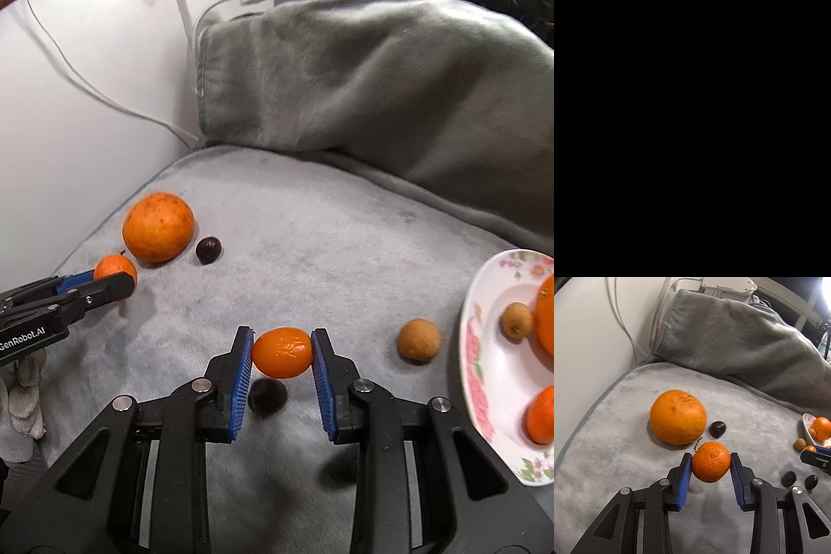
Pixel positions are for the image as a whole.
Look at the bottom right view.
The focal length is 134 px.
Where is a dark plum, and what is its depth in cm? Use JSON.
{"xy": [718, 429], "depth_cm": 19.1}
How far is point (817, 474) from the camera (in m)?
0.21
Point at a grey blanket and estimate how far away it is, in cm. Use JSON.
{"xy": [604, 462], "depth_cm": 11.1}
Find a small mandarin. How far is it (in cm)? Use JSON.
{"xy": [711, 465], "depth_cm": 10.0}
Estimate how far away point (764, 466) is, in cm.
18.5
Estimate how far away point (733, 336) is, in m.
0.25
